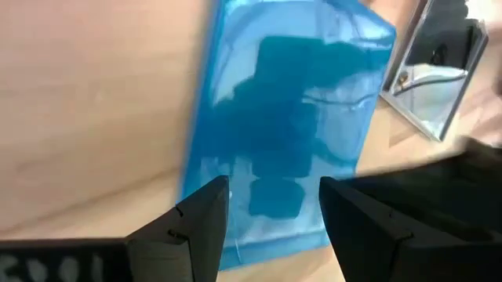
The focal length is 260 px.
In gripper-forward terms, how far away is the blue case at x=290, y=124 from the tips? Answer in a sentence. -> Looking down the gripper's axis, the fingertips are behind the blue case at x=290, y=124 by 5.8 centimeters.
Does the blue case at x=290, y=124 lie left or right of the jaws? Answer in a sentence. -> Relative to the gripper, the blue case at x=290, y=124 is on the right.
